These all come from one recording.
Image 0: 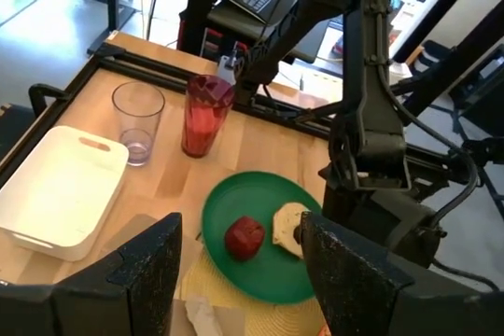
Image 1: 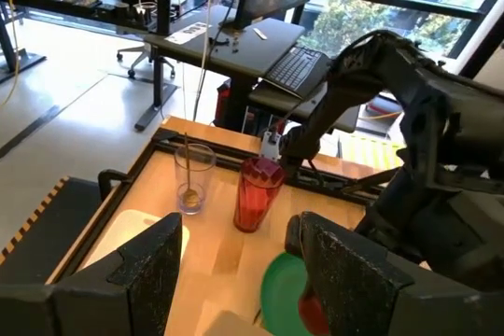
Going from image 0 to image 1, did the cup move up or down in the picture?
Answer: down
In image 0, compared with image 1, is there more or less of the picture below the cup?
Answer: more
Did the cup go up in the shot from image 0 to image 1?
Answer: no
